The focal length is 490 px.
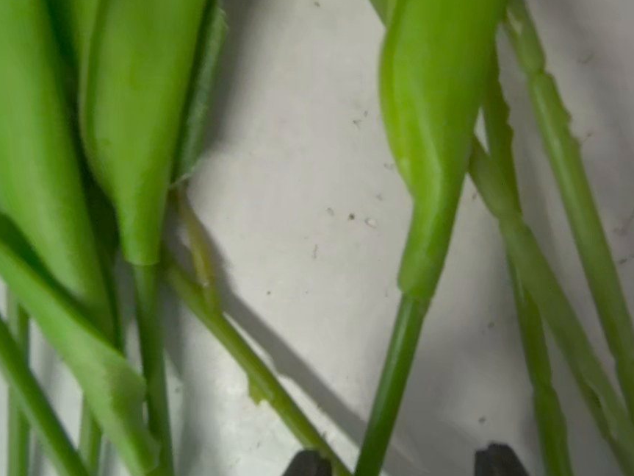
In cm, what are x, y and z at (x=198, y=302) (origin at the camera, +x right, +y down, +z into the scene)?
(-2.7, 1.4, 12.7)

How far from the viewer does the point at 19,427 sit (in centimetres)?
14.8

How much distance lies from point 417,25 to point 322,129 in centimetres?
4.7

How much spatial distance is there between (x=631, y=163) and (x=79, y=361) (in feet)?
0.402

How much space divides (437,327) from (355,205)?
0.032m

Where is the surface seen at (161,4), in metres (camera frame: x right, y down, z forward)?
(-0.030, -0.043, 0.100)

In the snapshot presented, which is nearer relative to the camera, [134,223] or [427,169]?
[427,169]

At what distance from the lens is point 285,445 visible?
126mm

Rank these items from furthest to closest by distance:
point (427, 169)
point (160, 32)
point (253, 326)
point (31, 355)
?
point (31, 355) > point (253, 326) > point (160, 32) > point (427, 169)

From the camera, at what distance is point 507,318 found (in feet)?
0.344

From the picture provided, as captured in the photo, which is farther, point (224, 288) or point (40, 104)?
point (224, 288)

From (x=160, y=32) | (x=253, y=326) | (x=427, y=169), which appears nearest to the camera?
(x=427, y=169)

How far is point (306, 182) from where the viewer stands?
118 mm

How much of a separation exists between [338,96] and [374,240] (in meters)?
0.032

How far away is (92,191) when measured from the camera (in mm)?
119

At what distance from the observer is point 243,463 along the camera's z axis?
0.426 feet

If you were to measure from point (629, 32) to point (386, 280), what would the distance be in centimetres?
7.2

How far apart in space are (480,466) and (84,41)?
110 mm

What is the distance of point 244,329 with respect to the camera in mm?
127

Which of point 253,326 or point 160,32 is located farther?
point 253,326

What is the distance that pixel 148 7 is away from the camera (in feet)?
0.327

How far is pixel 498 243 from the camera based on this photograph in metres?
0.104

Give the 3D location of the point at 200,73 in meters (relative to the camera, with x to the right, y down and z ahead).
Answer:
(-0.025, -0.034, 0.110)
